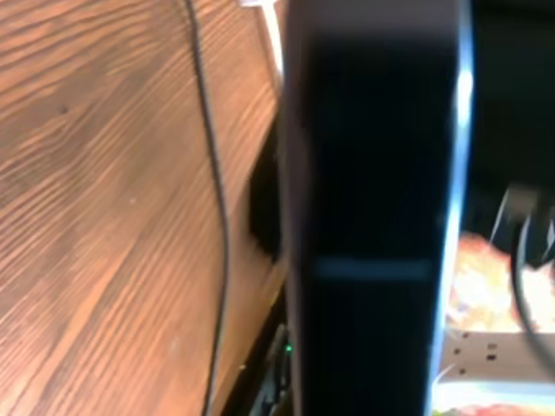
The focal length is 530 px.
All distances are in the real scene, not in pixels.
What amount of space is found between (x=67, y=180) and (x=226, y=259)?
0.187 m

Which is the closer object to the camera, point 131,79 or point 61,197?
point 61,197

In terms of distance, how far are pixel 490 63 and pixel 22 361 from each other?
0.878 ft

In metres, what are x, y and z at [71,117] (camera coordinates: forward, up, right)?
(0.314, 0.050, -0.112)

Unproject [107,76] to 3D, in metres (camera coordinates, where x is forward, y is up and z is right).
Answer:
(0.338, 0.079, -0.100)

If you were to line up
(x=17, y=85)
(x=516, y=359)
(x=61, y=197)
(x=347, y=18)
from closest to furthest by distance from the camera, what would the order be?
(x=347, y=18)
(x=17, y=85)
(x=61, y=197)
(x=516, y=359)

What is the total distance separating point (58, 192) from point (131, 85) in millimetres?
91

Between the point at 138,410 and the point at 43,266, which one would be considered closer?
the point at 43,266

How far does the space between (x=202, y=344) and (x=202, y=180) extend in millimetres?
134

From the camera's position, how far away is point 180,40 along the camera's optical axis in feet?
1.332

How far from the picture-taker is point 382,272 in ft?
0.153

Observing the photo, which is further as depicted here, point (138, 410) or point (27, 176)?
point (138, 410)

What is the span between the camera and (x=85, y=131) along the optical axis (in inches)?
12.77

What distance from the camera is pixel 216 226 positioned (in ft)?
1.516

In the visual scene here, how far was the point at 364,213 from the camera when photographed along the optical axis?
0.145 ft

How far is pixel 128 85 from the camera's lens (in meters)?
0.356

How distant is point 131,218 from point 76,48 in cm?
10.9

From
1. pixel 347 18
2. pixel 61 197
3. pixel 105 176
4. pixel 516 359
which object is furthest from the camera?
pixel 516 359

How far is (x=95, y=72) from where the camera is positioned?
32.9 centimetres

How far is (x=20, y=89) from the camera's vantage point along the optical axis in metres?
0.284

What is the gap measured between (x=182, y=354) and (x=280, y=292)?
18.1 cm

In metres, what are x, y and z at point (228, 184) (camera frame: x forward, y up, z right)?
(0.476, 0.021, -0.041)

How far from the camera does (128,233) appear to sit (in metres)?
0.361
